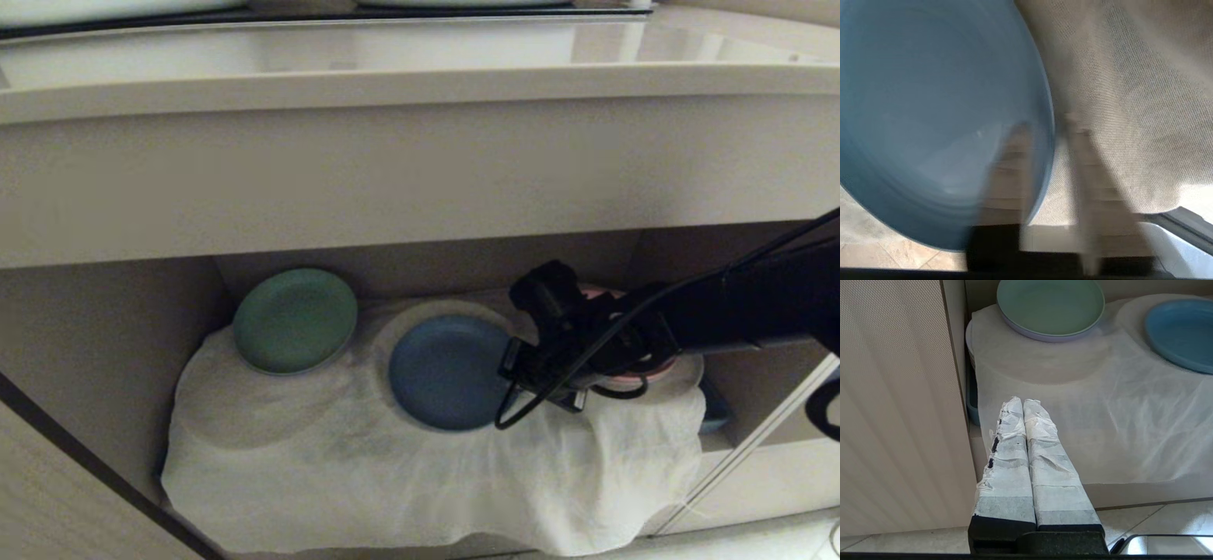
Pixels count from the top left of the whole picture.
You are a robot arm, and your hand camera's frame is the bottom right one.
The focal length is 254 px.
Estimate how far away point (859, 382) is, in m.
0.26
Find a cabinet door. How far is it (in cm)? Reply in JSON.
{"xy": [849, 396], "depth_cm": 27.4}
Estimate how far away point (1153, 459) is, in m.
0.45
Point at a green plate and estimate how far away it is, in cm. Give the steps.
Position in the image: (1051, 305)
Edge pixels: (1001, 311), (1103, 311)
Size in pixels = 1103 - 1001 = 102 px
True size ≈ 18.6 cm
Distance = focal length · true size / size in pixels = 254 · 18.6 / 102 = 46.3 cm
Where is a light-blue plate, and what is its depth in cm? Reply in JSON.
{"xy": [1198, 334], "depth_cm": 44.9}
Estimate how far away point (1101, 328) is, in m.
0.47
